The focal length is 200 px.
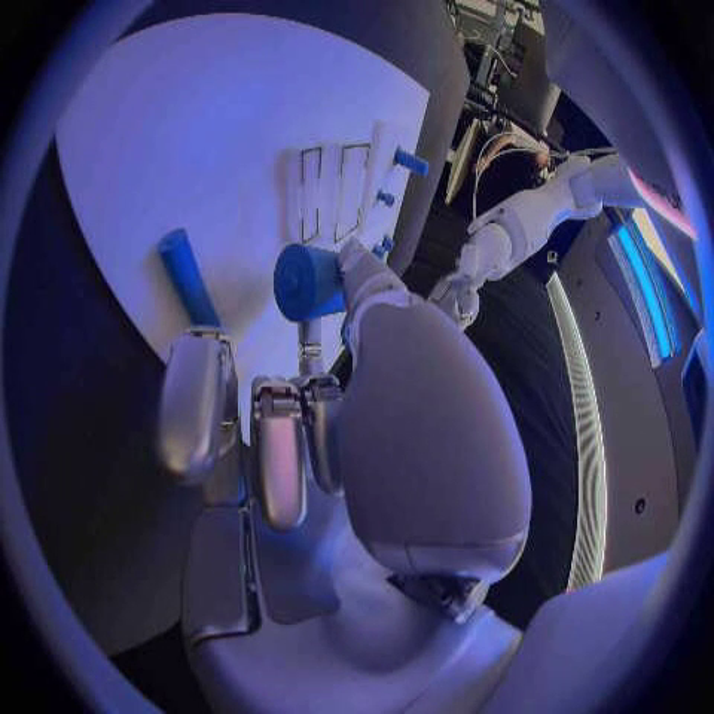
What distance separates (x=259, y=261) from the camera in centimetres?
12.4

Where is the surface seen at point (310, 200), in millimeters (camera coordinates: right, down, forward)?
(-31, -91, 130)

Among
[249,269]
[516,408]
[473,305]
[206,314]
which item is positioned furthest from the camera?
[516,408]

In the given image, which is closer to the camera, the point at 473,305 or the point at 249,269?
the point at 249,269

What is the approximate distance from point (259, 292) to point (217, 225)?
57 millimetres

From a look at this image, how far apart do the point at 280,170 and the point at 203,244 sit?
0.06 metres

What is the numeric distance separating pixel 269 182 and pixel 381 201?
174mm

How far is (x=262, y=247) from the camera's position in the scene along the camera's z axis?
12.1 centimetres

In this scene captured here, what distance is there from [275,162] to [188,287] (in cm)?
7.7

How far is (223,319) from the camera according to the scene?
118 mm

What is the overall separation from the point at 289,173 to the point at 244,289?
6.9 cm

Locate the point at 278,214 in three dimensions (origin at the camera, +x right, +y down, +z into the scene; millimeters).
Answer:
(-49, -76, 118)

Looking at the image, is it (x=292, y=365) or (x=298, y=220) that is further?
(x=292, y=365)

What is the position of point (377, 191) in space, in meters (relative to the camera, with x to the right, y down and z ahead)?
(0.029, -0.153, 0.205)

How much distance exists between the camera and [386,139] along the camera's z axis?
167 millimetres

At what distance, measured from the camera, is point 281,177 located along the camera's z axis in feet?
0.34

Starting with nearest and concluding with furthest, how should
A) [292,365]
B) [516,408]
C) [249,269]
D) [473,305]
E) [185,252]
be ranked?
1. [185,252]
2. [249,269]
3. [292,365]
4. [473,305]
5. [516,408]

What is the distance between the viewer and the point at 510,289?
4.928ft

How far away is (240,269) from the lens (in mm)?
113

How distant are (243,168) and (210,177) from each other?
0.063 ft

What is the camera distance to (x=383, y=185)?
0.21 meters

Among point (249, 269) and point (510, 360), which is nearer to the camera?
point (249, 269)

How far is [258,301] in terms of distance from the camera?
14.1 centimetres
